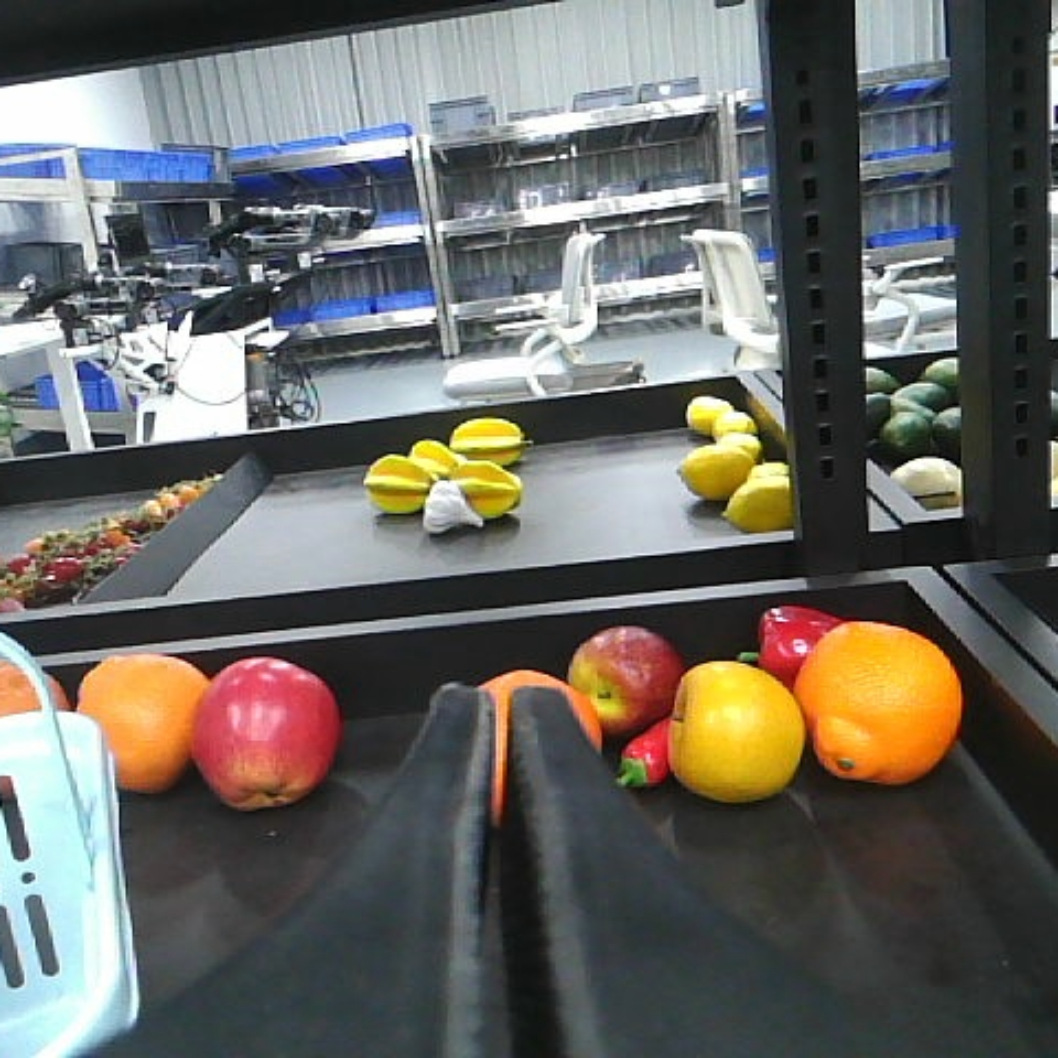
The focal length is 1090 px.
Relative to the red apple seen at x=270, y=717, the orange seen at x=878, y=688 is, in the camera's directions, 37 cm right, 3 cm up and 7 cm back.
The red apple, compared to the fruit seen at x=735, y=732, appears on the left side in the image.
